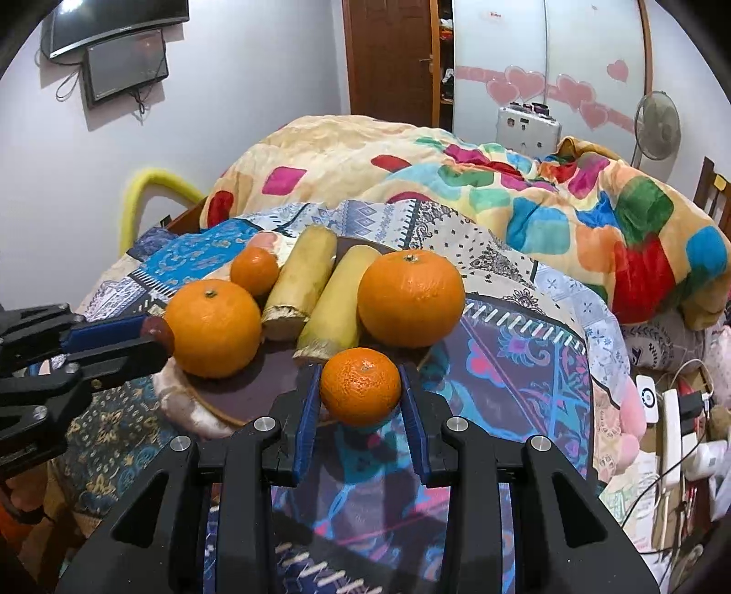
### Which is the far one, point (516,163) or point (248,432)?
Point (516,163)

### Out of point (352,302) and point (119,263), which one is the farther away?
Point (119,263)

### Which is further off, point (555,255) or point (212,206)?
Point (212,206)

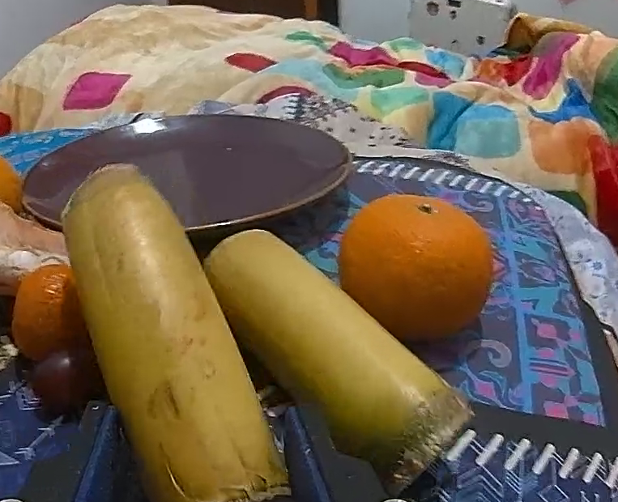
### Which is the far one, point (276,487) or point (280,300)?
Point (280,300)

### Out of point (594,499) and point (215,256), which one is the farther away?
Point (215,256)

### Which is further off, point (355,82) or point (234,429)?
Point (355,82)

